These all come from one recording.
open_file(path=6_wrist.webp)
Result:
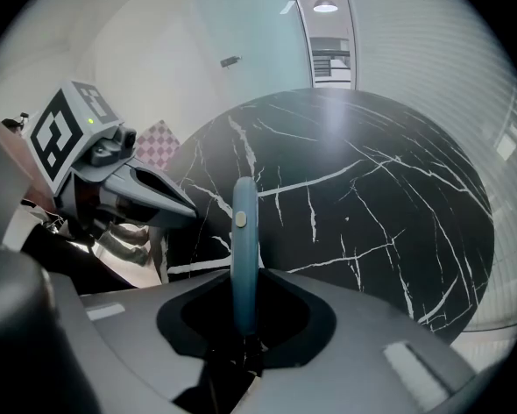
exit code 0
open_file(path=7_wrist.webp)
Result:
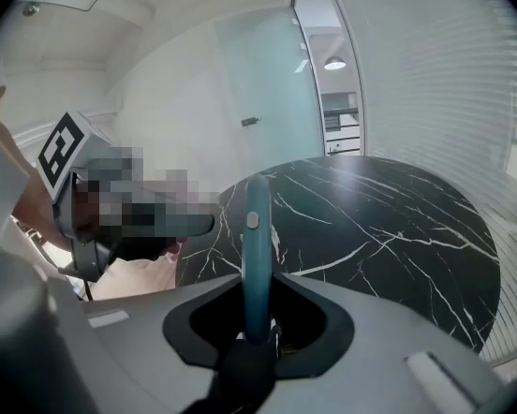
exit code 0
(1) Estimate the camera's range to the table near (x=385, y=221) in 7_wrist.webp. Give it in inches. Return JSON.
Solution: {"estimate_in": 8.4}
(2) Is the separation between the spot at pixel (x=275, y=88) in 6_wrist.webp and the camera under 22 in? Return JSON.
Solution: {"estimate": false}
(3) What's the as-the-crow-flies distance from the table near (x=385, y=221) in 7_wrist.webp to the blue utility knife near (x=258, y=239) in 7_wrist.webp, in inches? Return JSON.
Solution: {"estimate_in": 10.8}
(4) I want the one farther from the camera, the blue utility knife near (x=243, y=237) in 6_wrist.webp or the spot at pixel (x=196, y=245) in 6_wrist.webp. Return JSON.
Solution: {"estimate": "spot at pixel (x=196, y=245) in 6_wrist.webp"}
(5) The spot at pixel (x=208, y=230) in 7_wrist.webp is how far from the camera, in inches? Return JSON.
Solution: {"estimate_in": 5.4}
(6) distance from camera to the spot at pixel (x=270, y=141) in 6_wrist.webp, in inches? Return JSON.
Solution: {"estimate_in": 9.0}
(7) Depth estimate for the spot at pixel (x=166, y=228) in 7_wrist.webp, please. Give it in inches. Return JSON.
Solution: {"estimate_in": 4.3}
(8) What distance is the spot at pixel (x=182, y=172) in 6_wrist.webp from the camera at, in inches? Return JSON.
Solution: {"estimate_in": 10.1}
